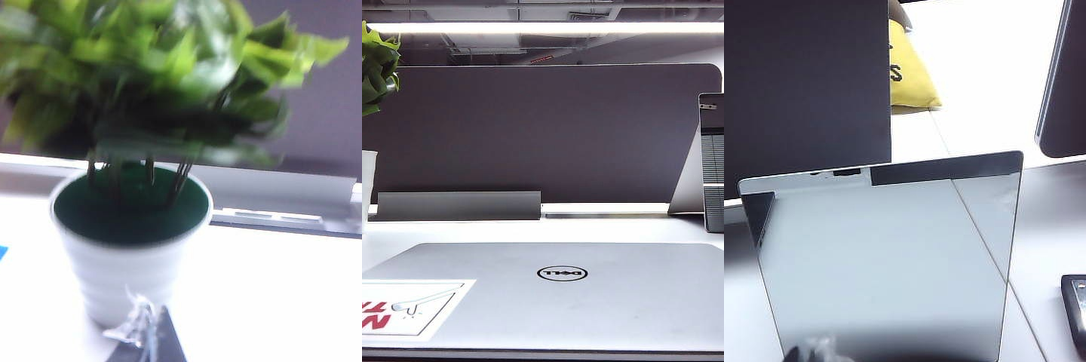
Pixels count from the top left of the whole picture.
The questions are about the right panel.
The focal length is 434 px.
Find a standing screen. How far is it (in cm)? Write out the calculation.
Pixel: (890, 258)
Opposite edges: (764, 282), (1010, 257)
Span in the image = √((1010 − 764)² + (282 − 257)²) = 247 px
Real span ≈ 19.4 cm
Distance = focal length × real span / span in the image = 434 × 19.4 / 247 = 34.1 cm
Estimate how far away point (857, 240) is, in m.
0.33
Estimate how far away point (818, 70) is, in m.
0.48
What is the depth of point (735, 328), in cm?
47.5
